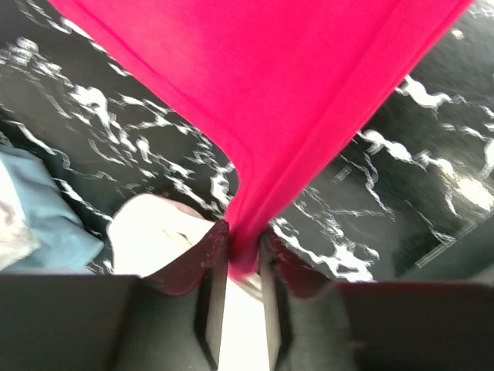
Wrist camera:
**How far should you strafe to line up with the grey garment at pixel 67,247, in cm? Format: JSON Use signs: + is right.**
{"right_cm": -20.0}

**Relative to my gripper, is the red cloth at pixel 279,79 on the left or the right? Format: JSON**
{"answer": "right"}

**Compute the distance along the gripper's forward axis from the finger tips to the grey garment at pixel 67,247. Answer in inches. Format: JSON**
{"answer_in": 3.2}

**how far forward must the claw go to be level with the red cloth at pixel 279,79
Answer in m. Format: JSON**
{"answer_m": 0.089}

